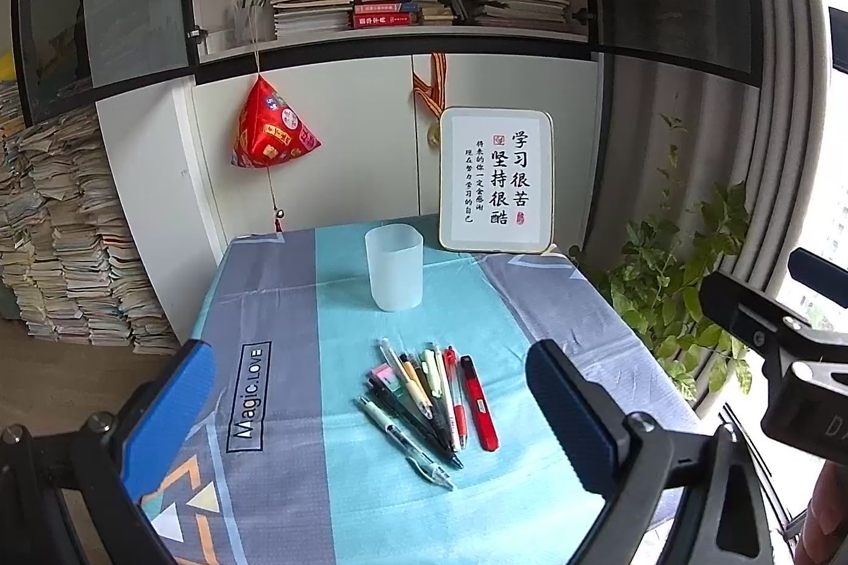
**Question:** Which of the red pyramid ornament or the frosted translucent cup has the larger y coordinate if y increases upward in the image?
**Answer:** The red pyramid ornament.

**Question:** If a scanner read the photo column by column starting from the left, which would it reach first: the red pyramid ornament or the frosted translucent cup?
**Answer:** The red pyramid ornament.

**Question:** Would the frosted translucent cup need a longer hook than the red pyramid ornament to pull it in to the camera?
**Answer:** No.

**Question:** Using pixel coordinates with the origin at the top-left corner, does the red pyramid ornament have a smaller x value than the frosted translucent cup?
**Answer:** Yes.

